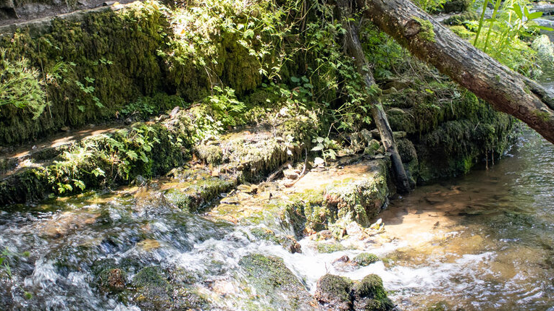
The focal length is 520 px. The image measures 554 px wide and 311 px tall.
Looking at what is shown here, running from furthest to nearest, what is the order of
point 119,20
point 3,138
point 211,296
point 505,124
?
point 505,124 > point 119,20 > point 3,138 > point 211,296

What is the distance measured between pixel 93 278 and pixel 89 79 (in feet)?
7.36

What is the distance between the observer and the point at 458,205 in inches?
210

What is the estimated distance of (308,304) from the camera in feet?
11.6

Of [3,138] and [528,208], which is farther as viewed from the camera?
[528,208]

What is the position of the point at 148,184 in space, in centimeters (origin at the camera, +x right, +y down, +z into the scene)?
(-114, 25, 455)

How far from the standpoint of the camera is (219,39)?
17.9ft

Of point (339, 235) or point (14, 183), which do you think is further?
point (339, 235)

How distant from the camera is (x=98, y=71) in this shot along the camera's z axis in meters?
4.91

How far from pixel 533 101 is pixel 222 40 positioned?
3012 millimetres

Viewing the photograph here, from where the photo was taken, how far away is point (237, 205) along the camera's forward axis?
4569 mm

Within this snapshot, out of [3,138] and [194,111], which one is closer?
[3,138]

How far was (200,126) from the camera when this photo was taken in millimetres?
5145

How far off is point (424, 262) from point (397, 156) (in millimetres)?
1599

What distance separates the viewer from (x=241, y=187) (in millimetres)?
4836

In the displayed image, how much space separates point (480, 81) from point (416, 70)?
1611mm

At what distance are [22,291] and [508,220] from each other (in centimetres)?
405

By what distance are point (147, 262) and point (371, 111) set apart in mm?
3178

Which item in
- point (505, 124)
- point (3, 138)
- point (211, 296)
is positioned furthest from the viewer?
point (505, 124)

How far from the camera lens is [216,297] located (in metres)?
3.34

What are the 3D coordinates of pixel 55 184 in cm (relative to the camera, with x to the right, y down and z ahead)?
(-179, 23, 411)

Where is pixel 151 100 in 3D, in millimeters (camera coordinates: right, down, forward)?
(-1278, -556, 5211)

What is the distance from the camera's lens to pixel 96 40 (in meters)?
4.90
